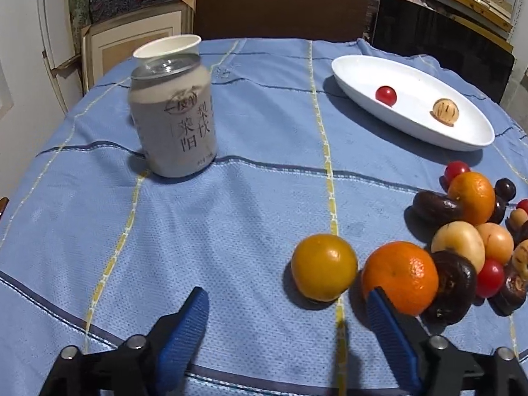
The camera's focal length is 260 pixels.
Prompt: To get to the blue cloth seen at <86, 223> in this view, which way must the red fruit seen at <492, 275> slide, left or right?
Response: left

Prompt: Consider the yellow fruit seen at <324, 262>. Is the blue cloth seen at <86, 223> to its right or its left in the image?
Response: left

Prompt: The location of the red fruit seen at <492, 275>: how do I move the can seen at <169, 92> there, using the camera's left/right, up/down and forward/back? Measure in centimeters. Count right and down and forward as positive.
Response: [22.1, 12.0, 0.1]

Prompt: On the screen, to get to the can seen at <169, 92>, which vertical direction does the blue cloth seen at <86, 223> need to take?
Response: up

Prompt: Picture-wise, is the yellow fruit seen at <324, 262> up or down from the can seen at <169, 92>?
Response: down

